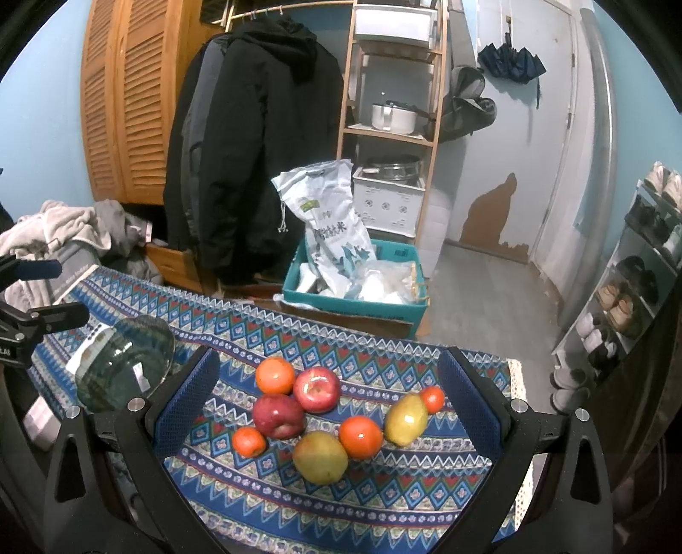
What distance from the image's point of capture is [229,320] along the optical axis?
1.567ft

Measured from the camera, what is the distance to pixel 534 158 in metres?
1.109

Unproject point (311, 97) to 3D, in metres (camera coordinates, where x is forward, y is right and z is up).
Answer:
(0.669, -0.055, 0.544)

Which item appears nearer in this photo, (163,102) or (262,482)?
(262,482)

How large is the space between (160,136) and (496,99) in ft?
5.354

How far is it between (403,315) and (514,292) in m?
1.075

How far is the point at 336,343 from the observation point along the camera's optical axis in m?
0.458

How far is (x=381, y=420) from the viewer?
365mm

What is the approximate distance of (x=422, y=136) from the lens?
30.09 inches

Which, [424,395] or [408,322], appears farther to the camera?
[408,322]

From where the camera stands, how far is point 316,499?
25.1cm

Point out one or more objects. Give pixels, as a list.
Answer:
- tabletop (383,503)

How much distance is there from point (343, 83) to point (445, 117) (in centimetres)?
40.7

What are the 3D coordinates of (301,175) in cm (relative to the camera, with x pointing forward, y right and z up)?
(59.5, -6.9, 23.9)

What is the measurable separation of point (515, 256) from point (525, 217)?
11.75 inches

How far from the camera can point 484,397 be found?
70mm

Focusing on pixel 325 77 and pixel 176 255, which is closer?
pixel 325 77

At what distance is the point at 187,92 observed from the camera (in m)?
0.553
